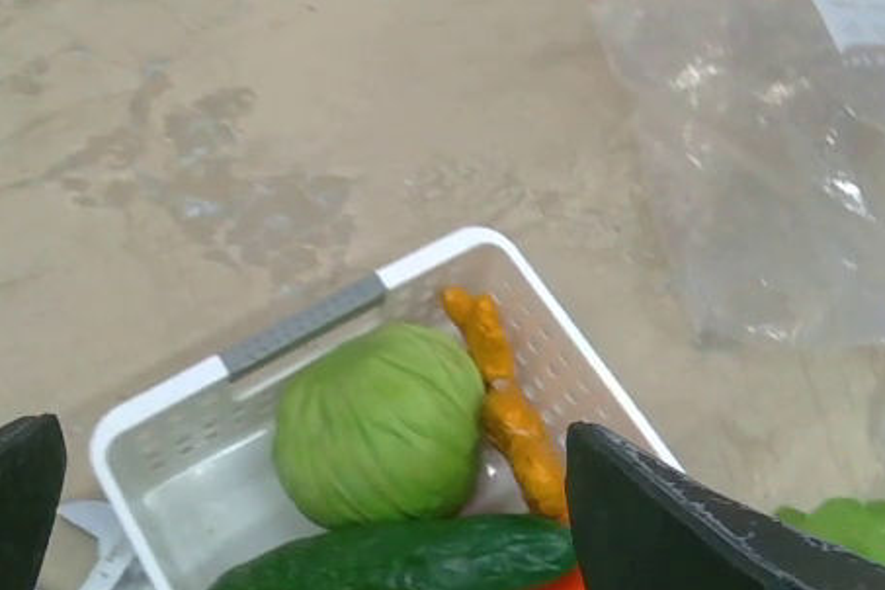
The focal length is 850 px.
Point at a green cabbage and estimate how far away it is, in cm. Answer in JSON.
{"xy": [379, 403], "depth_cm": 34.2}
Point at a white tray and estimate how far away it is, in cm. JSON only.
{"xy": [184, 442], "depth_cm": 38.6}
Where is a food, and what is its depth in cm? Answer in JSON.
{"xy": [362, 579], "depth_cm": 31.9}
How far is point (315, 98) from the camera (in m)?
0.521
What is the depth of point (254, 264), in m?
0.468
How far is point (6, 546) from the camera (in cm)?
12.4
